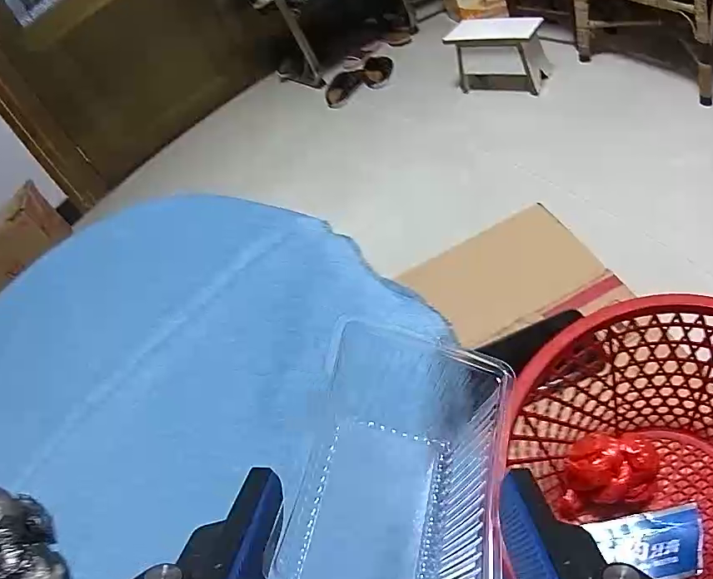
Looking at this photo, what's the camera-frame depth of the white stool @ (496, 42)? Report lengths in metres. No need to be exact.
1.43

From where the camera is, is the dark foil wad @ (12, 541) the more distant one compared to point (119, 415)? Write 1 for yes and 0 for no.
0

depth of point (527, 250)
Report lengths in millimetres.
528

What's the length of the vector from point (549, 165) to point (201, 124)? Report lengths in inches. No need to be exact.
73

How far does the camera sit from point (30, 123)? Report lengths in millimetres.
1981

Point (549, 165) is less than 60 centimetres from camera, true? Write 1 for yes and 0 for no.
0

